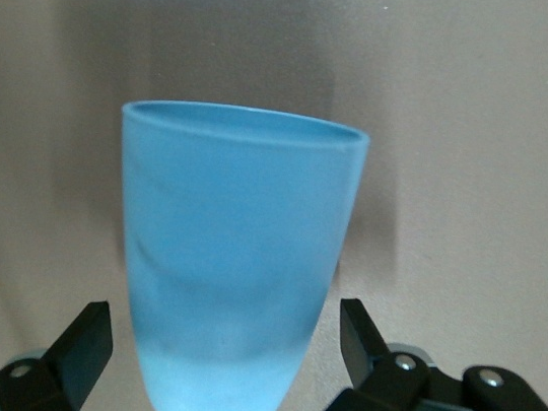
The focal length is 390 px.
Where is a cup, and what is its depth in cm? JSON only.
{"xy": [240, 262], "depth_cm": 13.5}
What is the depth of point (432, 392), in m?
0.099
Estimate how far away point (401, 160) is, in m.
0.159
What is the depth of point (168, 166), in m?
0.132
